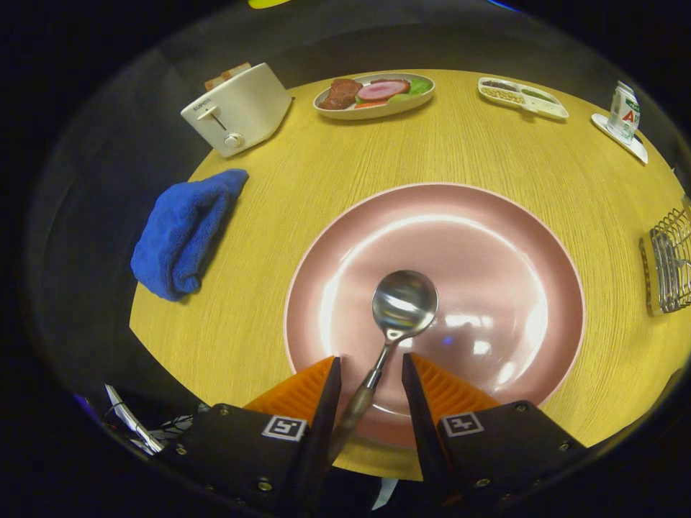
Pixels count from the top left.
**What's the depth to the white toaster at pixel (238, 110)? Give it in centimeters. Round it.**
26 cm

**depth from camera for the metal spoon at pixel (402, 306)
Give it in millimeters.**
149 mm

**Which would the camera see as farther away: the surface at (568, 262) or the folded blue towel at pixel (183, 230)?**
the folded blue towel at pixel (183, 230)

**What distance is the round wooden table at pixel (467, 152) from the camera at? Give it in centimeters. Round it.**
21 cm

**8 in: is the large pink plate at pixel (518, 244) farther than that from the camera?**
no

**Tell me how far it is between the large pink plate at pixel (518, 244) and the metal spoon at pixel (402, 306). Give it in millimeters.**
103 mm

